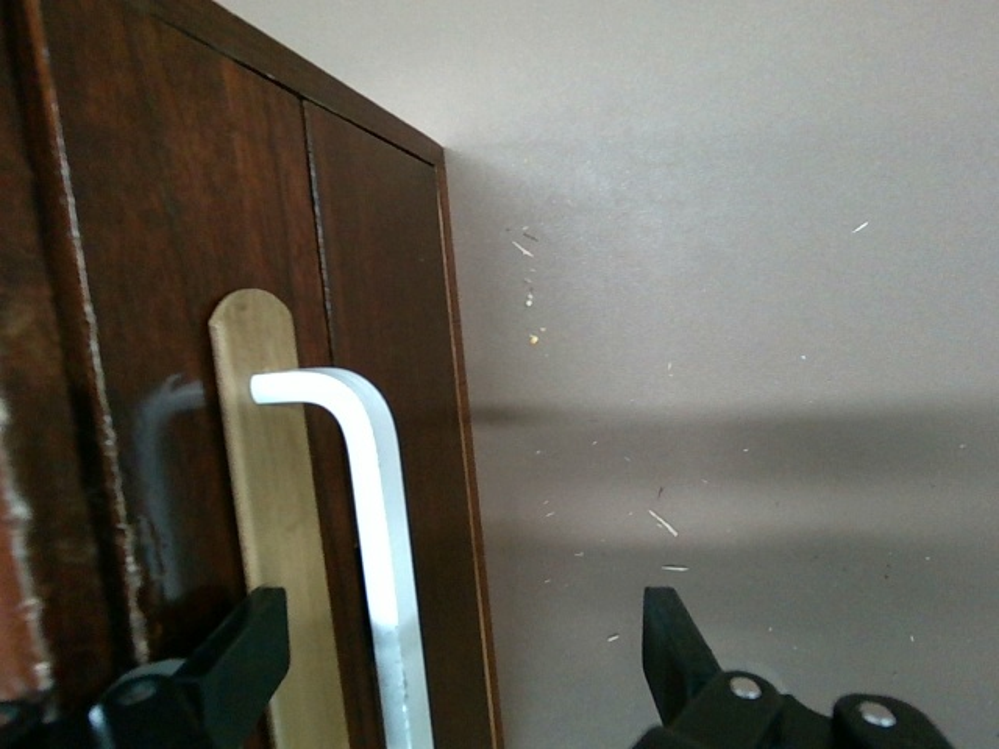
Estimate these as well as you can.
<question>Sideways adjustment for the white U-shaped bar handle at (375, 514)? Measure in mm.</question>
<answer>20 millimeters to the left</answer>
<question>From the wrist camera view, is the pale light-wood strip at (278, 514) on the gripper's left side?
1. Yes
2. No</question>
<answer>1</answer>
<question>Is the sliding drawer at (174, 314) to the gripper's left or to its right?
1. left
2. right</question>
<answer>1</answer>
